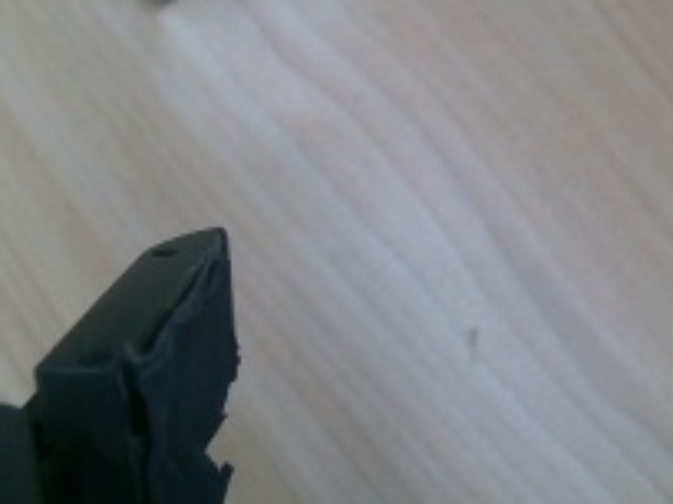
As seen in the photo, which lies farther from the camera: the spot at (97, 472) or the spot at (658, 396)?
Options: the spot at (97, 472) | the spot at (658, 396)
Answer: the spot at (658, 396)
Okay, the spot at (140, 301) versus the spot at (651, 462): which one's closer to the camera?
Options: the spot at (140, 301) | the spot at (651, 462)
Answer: the spot at (140, 301)
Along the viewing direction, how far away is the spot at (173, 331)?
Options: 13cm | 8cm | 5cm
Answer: 8cm
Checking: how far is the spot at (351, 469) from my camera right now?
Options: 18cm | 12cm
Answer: 18cm
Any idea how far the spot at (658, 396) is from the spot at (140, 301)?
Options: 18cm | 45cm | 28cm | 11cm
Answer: 18cm
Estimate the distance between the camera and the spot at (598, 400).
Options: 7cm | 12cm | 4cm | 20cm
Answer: 20cm
